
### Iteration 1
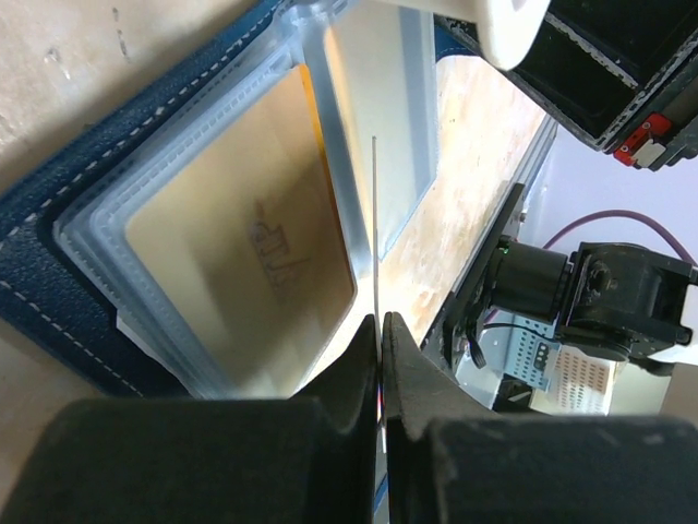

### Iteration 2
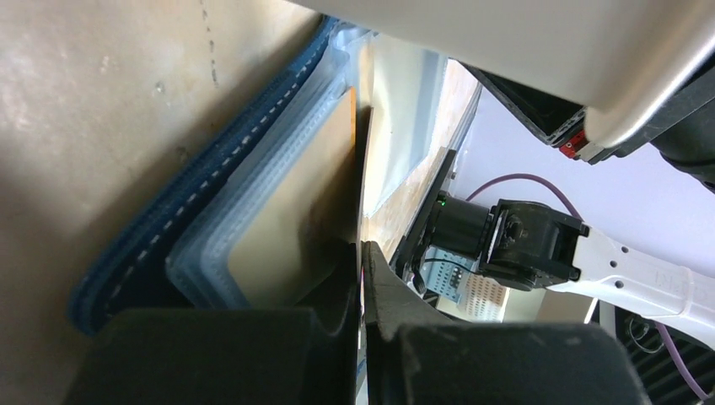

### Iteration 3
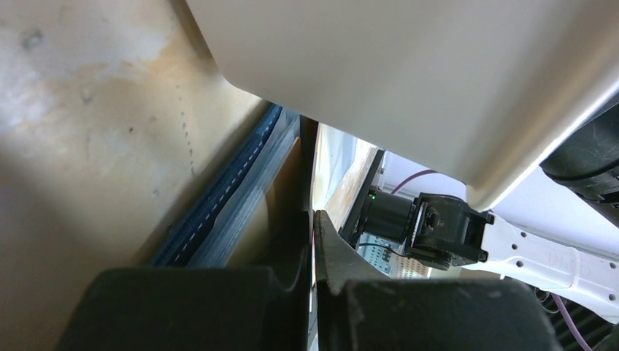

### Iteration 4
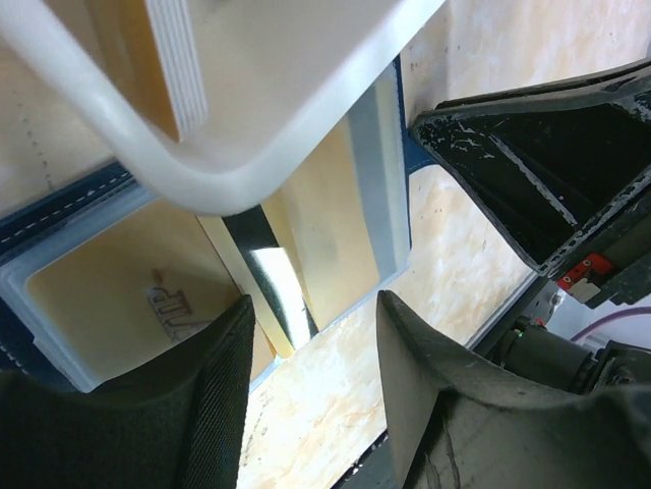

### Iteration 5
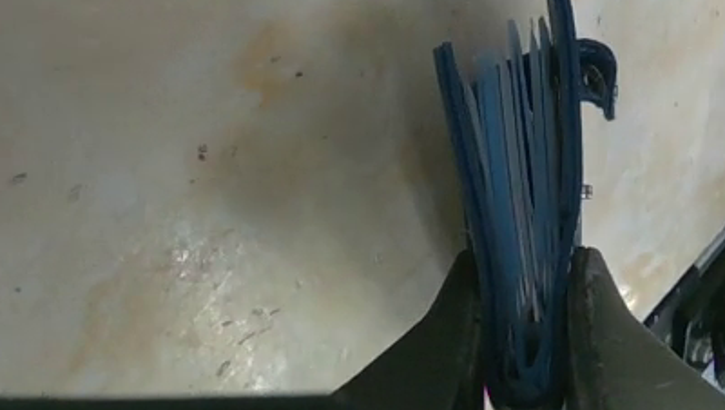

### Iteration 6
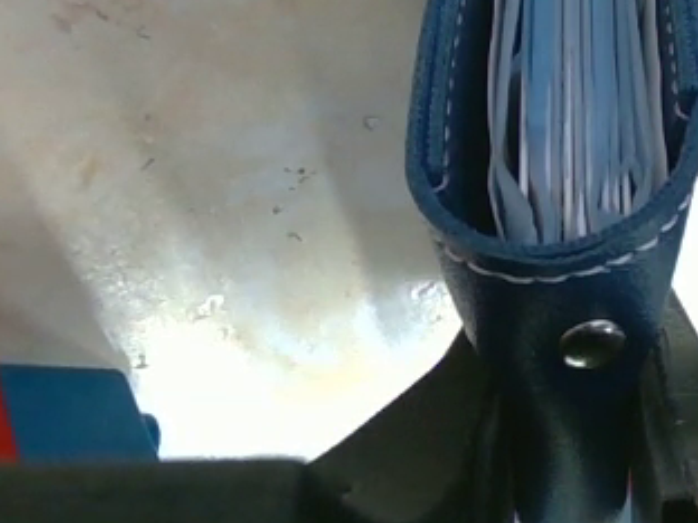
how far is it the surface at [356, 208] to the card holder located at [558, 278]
8.7 cm
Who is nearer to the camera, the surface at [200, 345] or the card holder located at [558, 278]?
The card holder located at [558, 278]
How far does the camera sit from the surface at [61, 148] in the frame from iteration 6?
13.8 cm
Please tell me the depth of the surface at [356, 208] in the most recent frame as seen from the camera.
16.6 cm
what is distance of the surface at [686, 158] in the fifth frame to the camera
29.8 cm
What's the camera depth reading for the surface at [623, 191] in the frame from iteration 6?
8.7 cm
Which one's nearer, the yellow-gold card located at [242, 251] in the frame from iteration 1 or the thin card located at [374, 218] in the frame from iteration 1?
The yellow-gold card
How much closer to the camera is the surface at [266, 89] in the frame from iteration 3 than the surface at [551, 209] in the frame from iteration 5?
6.3 cm
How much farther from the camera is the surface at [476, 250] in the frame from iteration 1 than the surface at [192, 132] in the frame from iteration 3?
30.7 cm
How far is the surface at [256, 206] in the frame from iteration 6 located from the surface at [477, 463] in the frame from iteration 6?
7.6 cm
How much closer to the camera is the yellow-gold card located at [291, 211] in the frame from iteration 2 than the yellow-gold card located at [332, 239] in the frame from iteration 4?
8.3 cm
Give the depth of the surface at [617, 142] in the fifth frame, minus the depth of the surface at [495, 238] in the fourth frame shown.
-6.4 cm
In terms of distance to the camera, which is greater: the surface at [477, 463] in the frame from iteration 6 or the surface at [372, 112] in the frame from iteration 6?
The surface at [372, 112] in the frame from iteration 6
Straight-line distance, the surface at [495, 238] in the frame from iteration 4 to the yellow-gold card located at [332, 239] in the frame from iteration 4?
18.9 cm
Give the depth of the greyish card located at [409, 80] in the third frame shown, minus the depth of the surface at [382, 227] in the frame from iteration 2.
-19.8 cm
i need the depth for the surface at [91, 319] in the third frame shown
3.1 cm
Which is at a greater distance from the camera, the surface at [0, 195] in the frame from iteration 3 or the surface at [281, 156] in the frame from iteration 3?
The surface at [281, 156] in the frame from iteration 3
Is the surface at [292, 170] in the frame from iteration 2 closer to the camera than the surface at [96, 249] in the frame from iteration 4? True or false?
True
